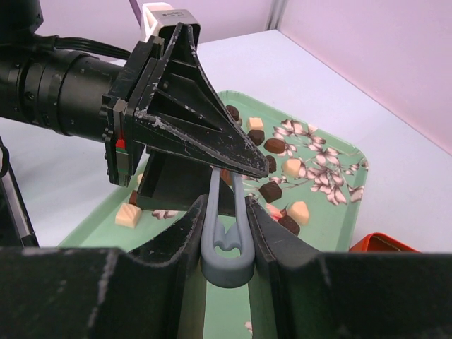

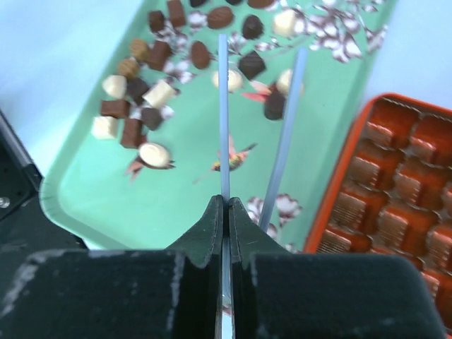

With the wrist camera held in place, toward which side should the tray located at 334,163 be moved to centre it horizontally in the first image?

left

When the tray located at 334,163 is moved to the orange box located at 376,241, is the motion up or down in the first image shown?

down

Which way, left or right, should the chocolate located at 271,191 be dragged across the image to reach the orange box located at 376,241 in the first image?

right

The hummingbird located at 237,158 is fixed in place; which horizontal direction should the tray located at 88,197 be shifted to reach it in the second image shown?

right

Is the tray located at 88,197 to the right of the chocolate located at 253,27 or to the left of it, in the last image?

left

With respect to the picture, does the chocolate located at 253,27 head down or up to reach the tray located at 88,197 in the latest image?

down

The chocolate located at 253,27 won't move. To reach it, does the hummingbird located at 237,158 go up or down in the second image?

up

